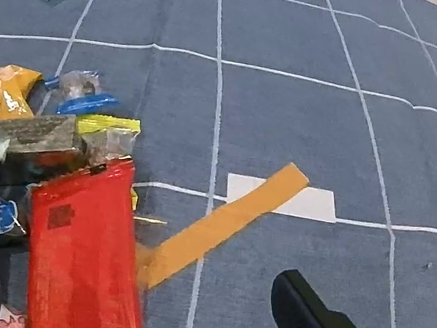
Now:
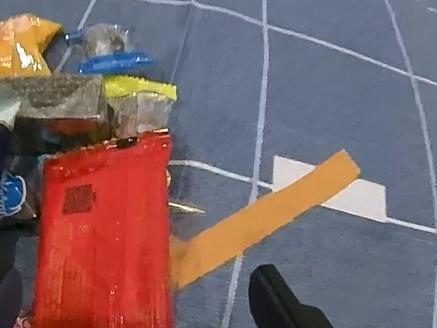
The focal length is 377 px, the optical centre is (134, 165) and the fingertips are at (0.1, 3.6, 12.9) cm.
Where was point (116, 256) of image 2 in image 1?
[92, 262]
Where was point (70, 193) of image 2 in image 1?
[53, 212]
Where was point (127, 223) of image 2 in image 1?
[100, 234]
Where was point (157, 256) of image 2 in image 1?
[126, 260]
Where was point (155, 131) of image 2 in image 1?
[120, 158]
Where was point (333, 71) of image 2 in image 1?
[284, 95]
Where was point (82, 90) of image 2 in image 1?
[59, 128]
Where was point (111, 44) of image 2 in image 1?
[83, 88]
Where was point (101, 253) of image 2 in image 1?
[80, 260]
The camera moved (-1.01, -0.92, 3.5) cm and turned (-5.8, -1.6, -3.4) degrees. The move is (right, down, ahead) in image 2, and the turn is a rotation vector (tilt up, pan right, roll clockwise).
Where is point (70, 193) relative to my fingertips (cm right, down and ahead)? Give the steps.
In image 1: (53, 212)
Lens distortion: small
Corrected for the turn = (53, 212) rotated by (5.8, 1.6, 3.4) degrees = (63, 169)
Parallax in y = 169 − 193 = -24 px
Pixels from centre = 169 − 165 = 4 px
Depth = (focal length × move down − pixels from centre × move ahead) / parallax = (377 × (-0.92) − 4 × 3.5) / (-24) = (-346.84 − 14) / (-24) = -360.84 / (-24) = 15.0 cm
Right of the camera = (x − centre x) × depth / focal length = (70 − 134) × 15.0 / 377 = -2.5 cm
Down from the camera = (y − centre y) × depth / focal length = (193 − 165) × 15.0 / 377 = 1.1 cm
Offset = (right, down, depth) − fingertips = (-2.5, 1.1, 15.0) − (0.1, 3.6, 12.9) = (-2.6, -2.5, 2.1) cm
Between the fingers? no
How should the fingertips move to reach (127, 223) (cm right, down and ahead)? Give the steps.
In image 1: (100, 234)
Lens distortion: small
Corrected for the turn = (100, 234) rotated by (5.8, 1.6, 3.4) degrees = (108, 193)
Parallax in y = 193 − 223 = -30 px
Pixels from centre = 193 − 165 = 28 px
Depth = (focal length × move down − pixels from centre × move ahead) / parallax = (377 × (-0.92) − 28 × 3.5) / (-30) = (-346.84 − 98) / (-30) = -444.84 / (-30) = 14.8 cm
Right of the camera = (x − centre x) × depth / focal length = (127 − 134) × 14.8 / 377 = -0.3 cm
Down from the camera = (y − centre y) × depth / focal length = (223 − 165) × 14.8 / 377 = 2.3 cm
Offset = (right, down, depth) − fingertips = (-0.3, 2.3, 14.8) − (0.1, 3.6, 12.9) = (-0.4, -1.3, 1.9) cm
Between the fingers? no
